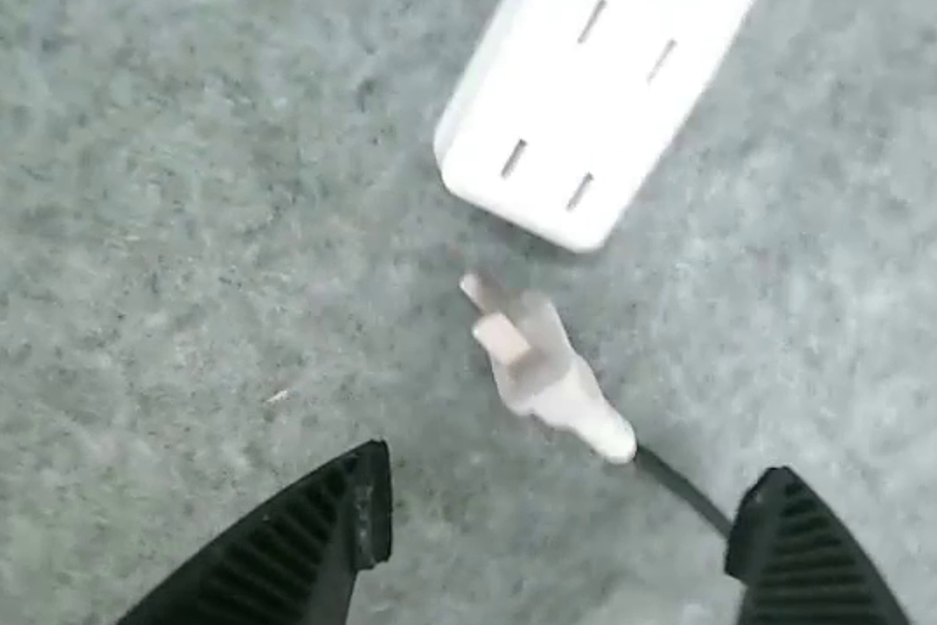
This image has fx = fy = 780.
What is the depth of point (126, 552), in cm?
17.0
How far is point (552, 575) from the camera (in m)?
0.19
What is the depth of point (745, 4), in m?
0.11
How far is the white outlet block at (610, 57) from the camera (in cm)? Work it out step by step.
Actual size ≈ 3.3 cm
Endpoints: (501, 0), (694, 101)
Size in the image = √((694 - 501)² + (101 - 0)²) = 218 px
Distance = focal length × actual size / size in the image = 780 × 3.3 / 218 = 11.8 cm
